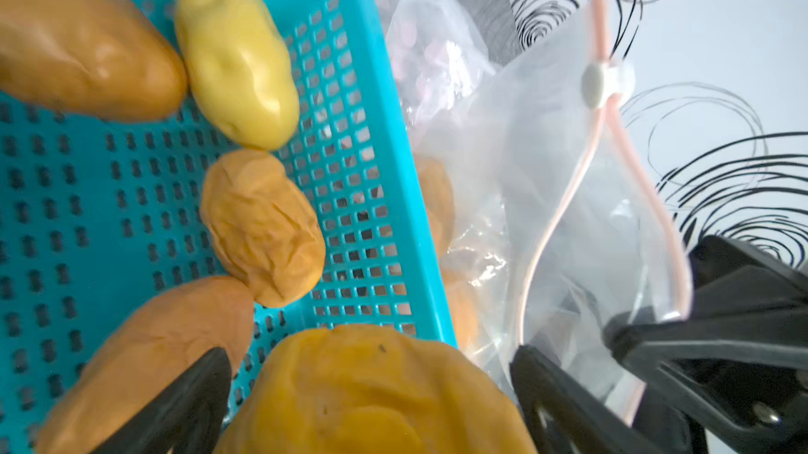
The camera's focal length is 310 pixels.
(1) Scanning this image right to left, as in Arabic, would you reach the yellow-green potato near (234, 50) after or before the centre?
Solution: after
(2) If a crop mistakenly cut the yellow-green potato out of the photo, which half was removed, right or left?
Solution: left
(3) Which side edge of the image, right or left, would the teal plastic basket near (70, 230) reach if pushed sideways along the longest route out?
Solution: right
